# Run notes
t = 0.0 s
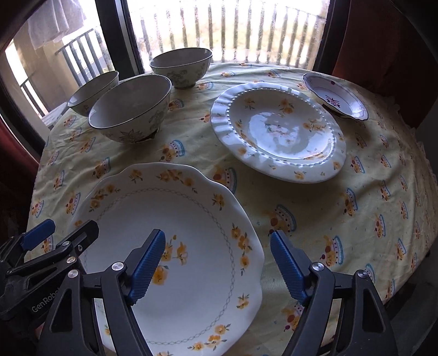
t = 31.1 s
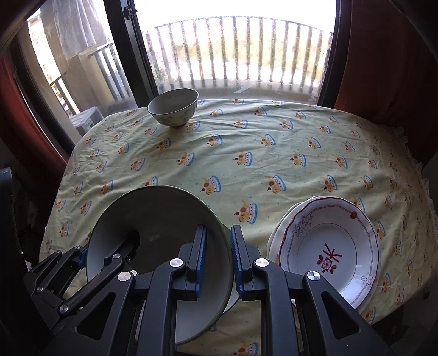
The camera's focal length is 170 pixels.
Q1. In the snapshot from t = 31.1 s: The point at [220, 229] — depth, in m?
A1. Approx. 0.104 metres.

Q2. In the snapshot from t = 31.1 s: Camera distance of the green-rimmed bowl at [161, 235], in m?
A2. Approx. 0.139 metres.

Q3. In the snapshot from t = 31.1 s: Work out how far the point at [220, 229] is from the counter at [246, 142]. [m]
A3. Approx. 0.282 metres.

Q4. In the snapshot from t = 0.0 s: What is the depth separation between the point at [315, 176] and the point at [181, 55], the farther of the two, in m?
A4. Approx. 0.130 metres.

